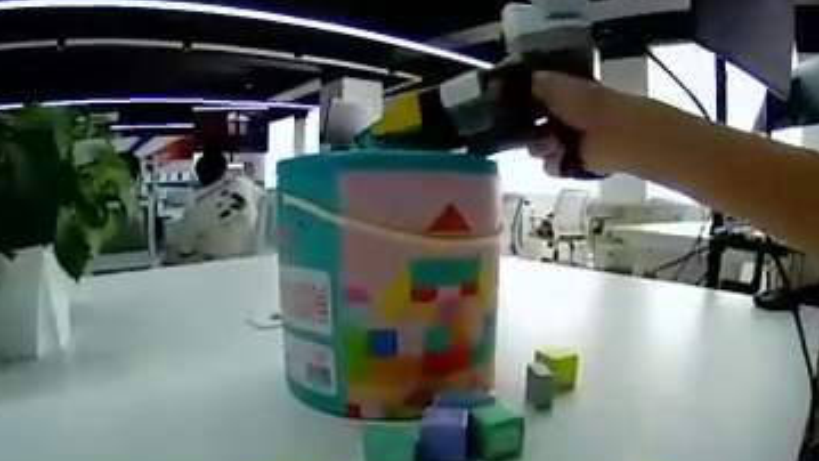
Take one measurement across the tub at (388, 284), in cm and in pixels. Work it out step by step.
Real span ≈ 17.5 cm
Edge pixels: (279, 284), (498, 284)
Span in the image = 498 - 279 = 219 px
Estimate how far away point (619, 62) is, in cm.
475.4
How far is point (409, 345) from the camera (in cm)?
35.2
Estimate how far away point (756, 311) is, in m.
0.700
